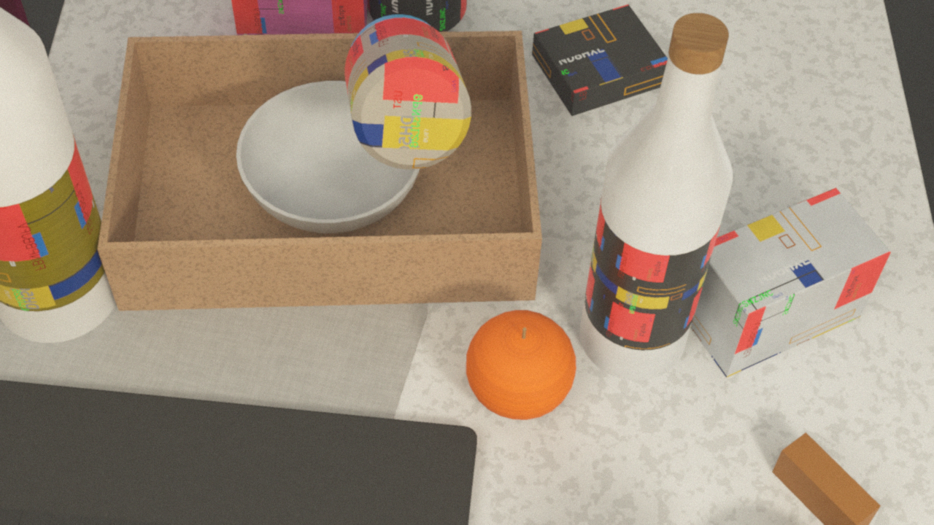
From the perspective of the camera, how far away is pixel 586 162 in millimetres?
1056

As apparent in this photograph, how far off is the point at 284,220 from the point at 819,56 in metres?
0.48

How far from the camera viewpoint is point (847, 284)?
91.7 centimetres

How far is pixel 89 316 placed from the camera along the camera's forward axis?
0.94m

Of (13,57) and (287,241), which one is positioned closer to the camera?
(13,57)

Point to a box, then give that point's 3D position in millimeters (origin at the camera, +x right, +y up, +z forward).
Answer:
(786,281), at (213, -12, 894)

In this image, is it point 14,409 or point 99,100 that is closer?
point 14,409

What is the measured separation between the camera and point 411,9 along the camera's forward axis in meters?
1.10

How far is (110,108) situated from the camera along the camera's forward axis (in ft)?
3.54

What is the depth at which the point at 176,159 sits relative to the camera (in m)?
1.04

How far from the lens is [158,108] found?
1073mm

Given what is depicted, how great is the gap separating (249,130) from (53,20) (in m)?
1.30

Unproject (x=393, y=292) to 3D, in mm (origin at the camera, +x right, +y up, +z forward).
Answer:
(-52, -22, 960)

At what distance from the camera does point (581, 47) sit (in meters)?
1.09

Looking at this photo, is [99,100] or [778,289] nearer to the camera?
[778,289]

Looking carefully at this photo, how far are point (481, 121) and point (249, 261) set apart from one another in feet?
0.81

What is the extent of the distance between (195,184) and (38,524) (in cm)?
29.4

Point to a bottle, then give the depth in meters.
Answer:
(660, 215), 0.790 meters

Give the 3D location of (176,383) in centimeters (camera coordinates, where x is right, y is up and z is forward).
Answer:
(-20.1, -8.4, 92.9)
